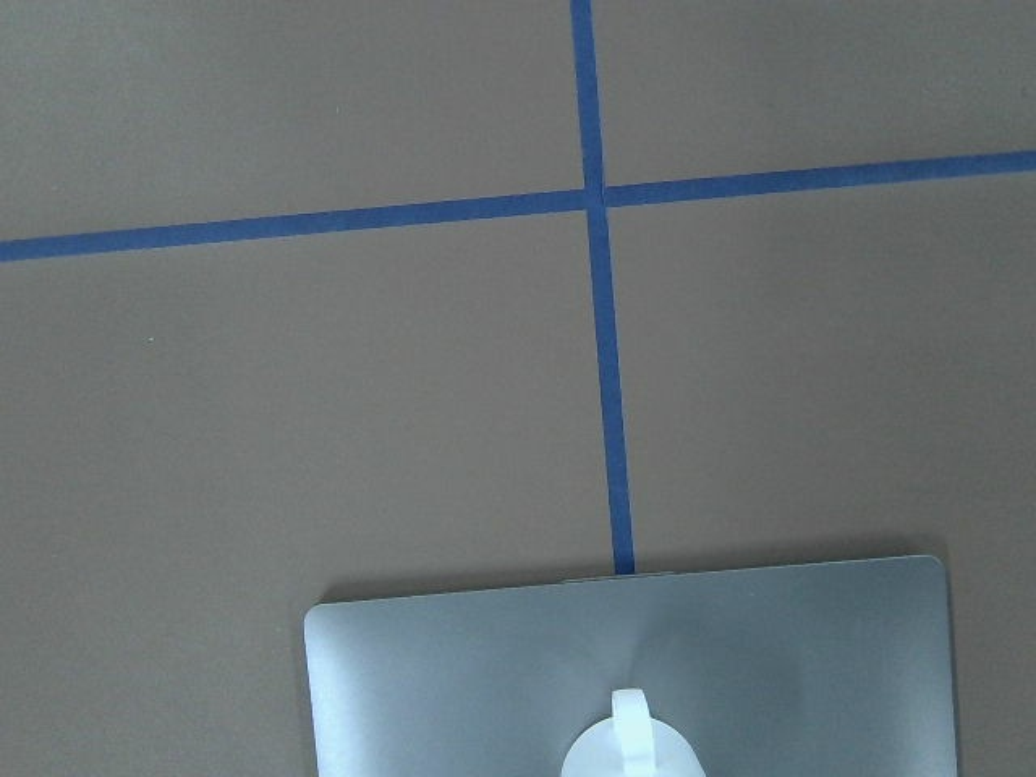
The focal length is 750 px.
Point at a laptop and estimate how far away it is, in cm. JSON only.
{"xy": [488, 680], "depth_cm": 36.2}
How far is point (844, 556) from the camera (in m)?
0.368
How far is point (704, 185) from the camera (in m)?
0.361
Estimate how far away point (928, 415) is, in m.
0.364
